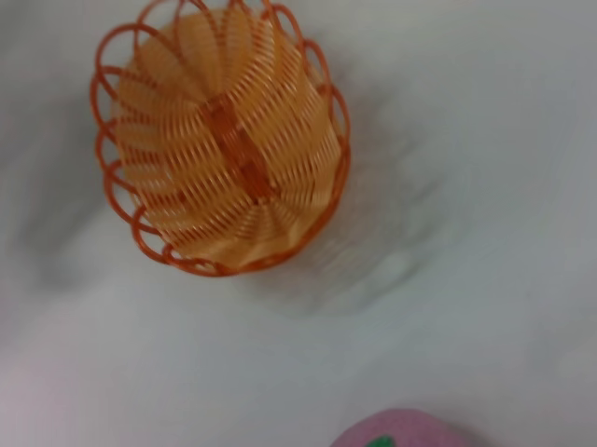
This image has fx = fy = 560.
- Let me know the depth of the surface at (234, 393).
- Depth: 0.268 m.
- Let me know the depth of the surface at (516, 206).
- Depth: 0.259 m.
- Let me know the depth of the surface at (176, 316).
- Depth: 0.291 m.
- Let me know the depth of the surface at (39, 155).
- Depth: 0.356 m.
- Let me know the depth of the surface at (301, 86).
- Depth: 0.295 m.
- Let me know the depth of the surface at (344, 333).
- Depth: 0.262 m.
